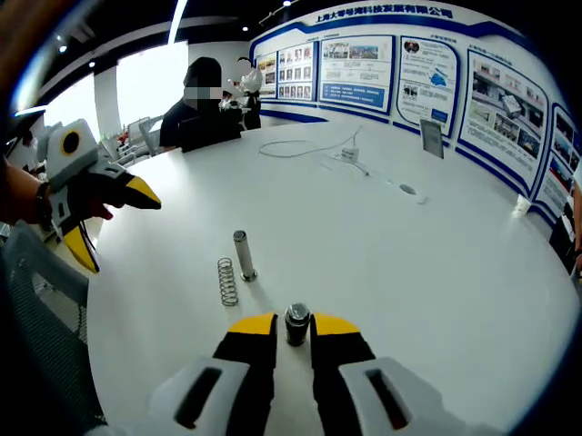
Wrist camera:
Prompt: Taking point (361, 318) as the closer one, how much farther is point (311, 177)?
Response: Around 0.219m

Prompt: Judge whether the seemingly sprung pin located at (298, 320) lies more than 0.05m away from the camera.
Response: Yes

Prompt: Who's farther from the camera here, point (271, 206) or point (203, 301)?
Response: Point (271, 206)

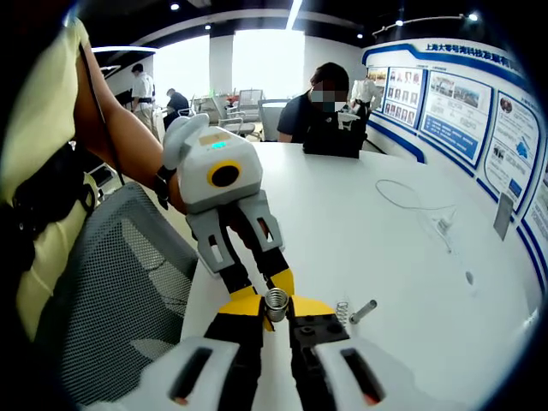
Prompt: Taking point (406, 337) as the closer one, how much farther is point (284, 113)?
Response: Around 0.738m

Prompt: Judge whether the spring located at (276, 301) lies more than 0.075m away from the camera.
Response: Yes

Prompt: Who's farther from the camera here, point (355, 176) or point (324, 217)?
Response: Point (355, 176)

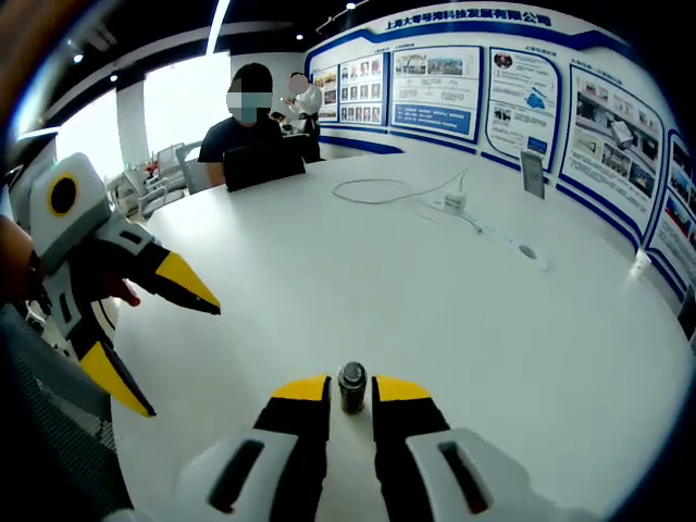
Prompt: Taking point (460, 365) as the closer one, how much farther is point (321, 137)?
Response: Around 3.648m

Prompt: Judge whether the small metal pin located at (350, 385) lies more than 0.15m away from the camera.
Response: No

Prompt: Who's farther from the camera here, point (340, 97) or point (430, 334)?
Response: Point (340, 97)

